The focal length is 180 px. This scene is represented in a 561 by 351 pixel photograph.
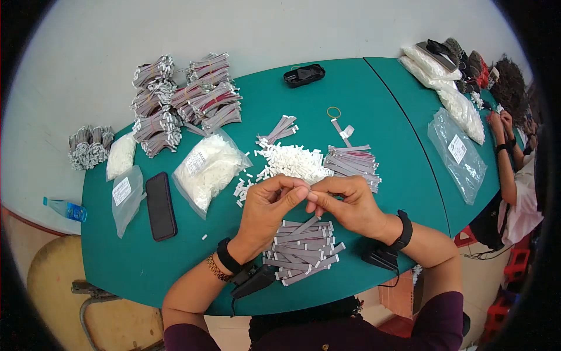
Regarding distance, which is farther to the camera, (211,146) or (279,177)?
(211,146)

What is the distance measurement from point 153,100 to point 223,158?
22.8 centimetres

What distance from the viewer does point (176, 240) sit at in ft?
1.062

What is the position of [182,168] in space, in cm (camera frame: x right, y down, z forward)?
(-19.4, -0.5, 34.8)

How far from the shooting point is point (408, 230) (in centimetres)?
20.3

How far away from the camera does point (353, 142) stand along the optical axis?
0.359 m

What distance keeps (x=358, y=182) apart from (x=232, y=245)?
0.191 meters

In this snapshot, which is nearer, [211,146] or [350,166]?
[350,166]

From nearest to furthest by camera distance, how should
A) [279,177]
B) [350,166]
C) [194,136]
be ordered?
[279,177]
[350,166]
[194,136]

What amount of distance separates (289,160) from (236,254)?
0.200 m

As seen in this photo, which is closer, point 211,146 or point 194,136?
point 211,146

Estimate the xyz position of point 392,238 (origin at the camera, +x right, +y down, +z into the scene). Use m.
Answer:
(0.178, 0.101, 0.211)

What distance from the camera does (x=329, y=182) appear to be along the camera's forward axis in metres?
0.223

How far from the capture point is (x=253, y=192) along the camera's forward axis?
0.792ft

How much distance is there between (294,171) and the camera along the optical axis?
342mm

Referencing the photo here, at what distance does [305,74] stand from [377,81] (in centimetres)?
22.0

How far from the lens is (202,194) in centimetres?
31.8

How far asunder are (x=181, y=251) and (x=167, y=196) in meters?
0.132

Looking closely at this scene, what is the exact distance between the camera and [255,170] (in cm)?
36.3

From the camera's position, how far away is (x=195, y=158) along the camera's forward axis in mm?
351

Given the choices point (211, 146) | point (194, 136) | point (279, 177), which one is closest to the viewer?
point (279, 177)

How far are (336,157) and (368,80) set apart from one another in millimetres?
288

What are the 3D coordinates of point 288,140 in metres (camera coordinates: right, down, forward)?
(0.030, -0.063, 0.375)
